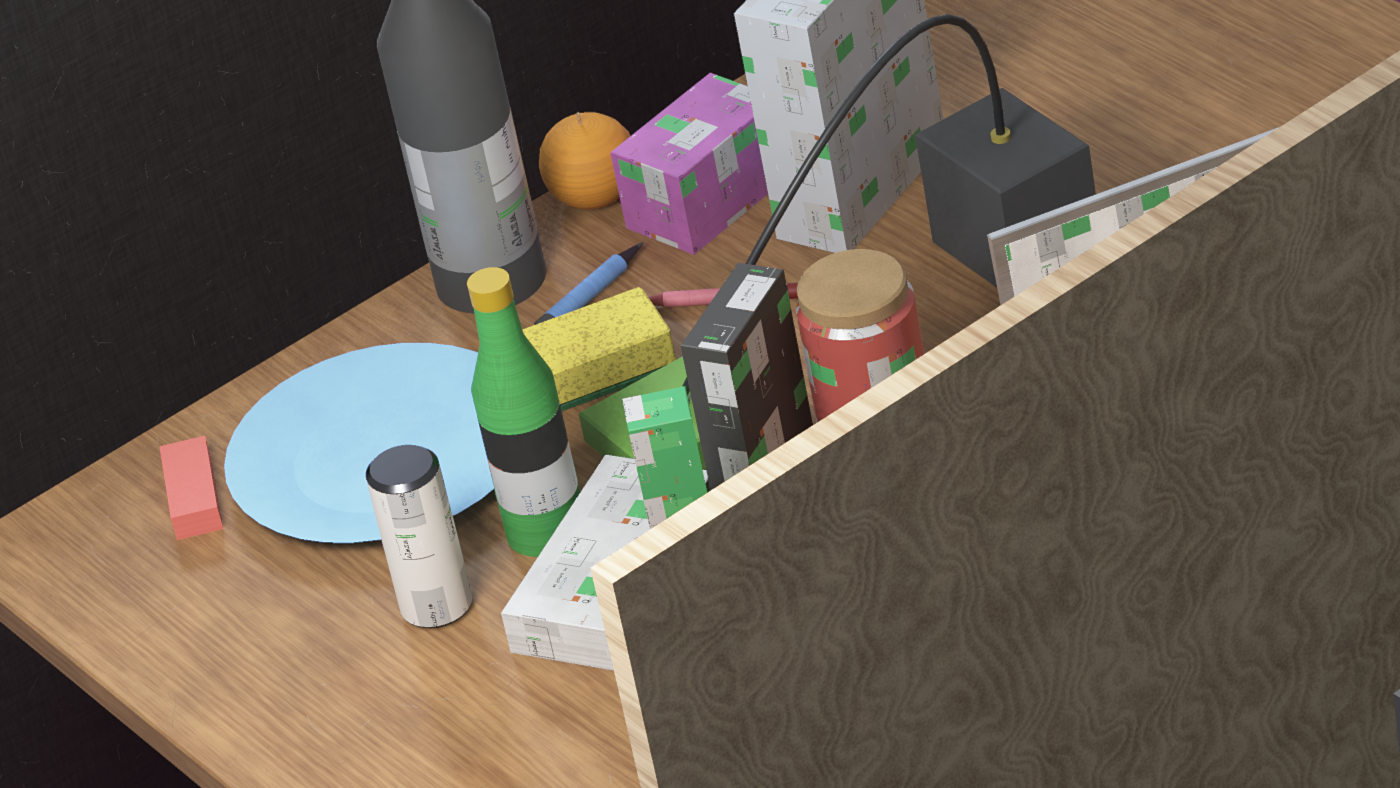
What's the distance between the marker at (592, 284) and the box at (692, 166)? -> 0.12 m
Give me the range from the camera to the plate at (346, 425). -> 3.85 m
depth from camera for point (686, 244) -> 3.95 m
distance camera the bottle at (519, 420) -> 3.61 m
